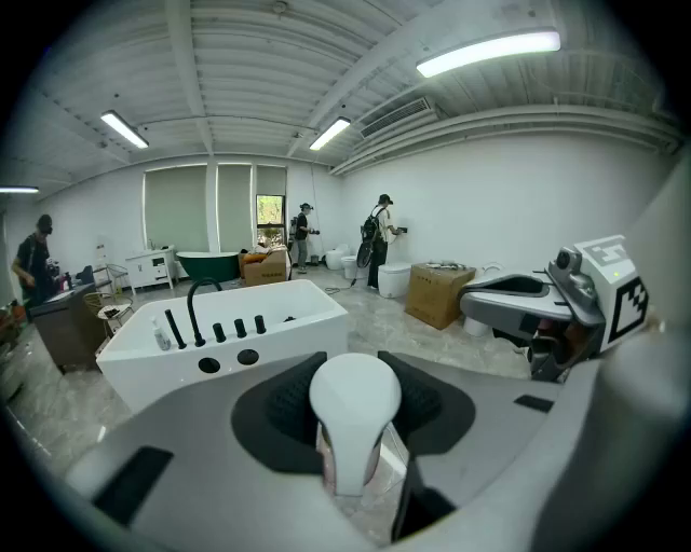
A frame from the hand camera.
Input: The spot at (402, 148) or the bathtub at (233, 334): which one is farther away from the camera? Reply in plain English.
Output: The spot at (402, 148) is the more distant one.
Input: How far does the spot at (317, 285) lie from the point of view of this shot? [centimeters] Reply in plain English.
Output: The spot at (317, 285) sits about 297 centimetres away.
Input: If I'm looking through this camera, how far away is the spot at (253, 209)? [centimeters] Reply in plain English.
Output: I'd say 338 centimetres.
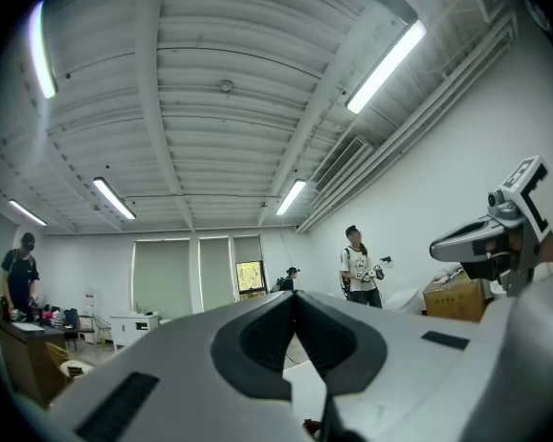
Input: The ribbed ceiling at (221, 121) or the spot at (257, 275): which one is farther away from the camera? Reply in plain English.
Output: The spot at (257, 275) is the more distant one.
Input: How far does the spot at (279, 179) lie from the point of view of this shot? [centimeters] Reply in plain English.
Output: The spot at (279, 179) sits about 229 centimetres away.
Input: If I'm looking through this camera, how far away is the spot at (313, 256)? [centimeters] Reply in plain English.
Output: I'd say 417 centimetres.
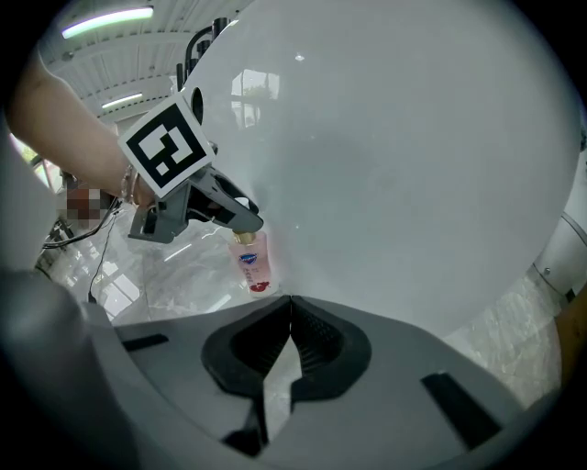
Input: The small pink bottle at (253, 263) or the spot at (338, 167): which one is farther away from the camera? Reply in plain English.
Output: The small pink bottle at (253, 263) is the more distant one.
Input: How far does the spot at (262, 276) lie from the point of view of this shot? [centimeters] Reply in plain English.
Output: The spot at (262, 276) sits about 29 centimetres away.
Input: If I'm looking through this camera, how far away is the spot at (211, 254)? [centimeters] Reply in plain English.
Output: I'd say 46 centimetres.
